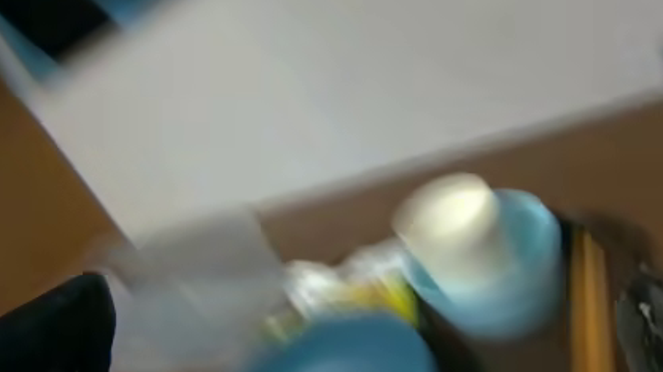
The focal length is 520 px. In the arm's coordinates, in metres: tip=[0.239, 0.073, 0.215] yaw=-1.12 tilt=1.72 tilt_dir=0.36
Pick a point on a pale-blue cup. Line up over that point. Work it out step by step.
Pale-blue cup: at (503, 301)
Where the gripper would land: below the image
Gap right in the image ≈ 0.010 m
Gap up in the image ≈ 0.230 m
Image right, in the arm's axes = (cos(yaw), sin(yaw)) = (cos(-1.12), sin(-1.12)) = (0.436, -0.900)
Image up, in the arm's axes = (-sin(yaw), cos(yaw)) = (0.900, 0.436)
Move = gap right * image right + gap up * image up = 0.010 * (0.436, -0.900) + 0.230 * (0.900, 0.436) = (0.211, 0.091) m
New position = tip + move = (0.239, 0.073) + (0.211, 0.091) = (0.450, 0.164) m
Length of the move = sqrt(0.211^2 + 0.091^2) = 0.230 m
Lined up before the move (within 0.02 m)? 0.230 >= 0.02, so no
